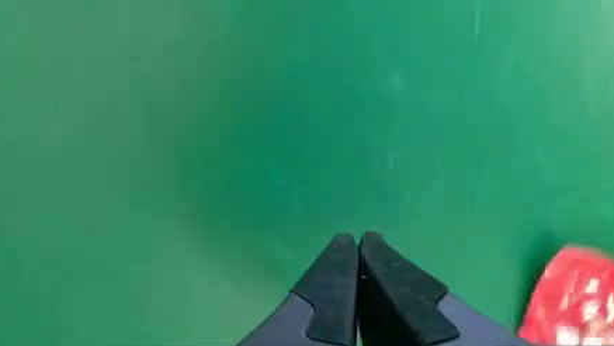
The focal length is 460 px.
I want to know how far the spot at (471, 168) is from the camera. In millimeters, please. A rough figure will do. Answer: about 169mm
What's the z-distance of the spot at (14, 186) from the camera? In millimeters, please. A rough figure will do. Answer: about 149mm
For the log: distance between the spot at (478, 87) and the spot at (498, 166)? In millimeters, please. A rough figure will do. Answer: about 31mm
